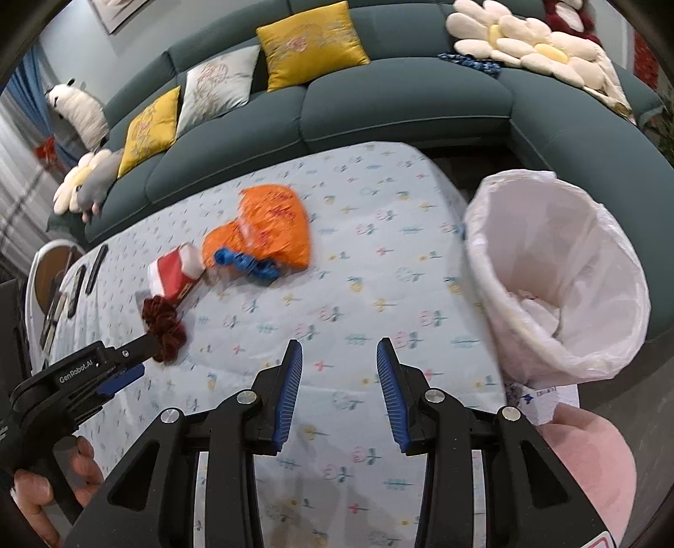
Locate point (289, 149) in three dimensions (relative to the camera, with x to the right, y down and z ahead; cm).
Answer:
(-15.7, -42.6, 74.0)

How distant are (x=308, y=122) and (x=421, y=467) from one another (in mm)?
839

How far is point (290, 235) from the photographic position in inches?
11.16

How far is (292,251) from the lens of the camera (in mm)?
280

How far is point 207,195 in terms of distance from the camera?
44.9 cm

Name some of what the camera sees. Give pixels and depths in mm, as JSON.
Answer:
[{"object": "dark red scrunchie", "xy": [164, 322], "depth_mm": 276}, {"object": "white-lined trash bin", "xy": [556, 269], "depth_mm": 317}, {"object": "orange wrapper", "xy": [269, 227], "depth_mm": 285}, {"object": "dark green curved sofa", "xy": [400, 101], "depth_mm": 618}, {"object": "blue scrap", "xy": [248, 265], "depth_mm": 288}, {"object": "red-and-white carton", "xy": [172, 274], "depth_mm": 311}]

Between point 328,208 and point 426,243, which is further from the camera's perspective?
point 328,208

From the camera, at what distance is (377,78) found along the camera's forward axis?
0.66 metres

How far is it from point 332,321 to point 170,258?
0.848ft

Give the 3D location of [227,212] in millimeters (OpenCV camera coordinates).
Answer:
(-186, -120, 398)

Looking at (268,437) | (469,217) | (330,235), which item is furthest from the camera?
(330,235)

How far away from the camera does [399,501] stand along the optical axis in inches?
6.15

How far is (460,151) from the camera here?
3.141ft

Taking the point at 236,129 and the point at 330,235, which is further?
the point at 236,129

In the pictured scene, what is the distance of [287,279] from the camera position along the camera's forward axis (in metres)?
0.29

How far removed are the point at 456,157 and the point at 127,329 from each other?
123.7 cm

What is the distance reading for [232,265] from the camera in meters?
0.33

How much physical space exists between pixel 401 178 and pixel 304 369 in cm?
27.2
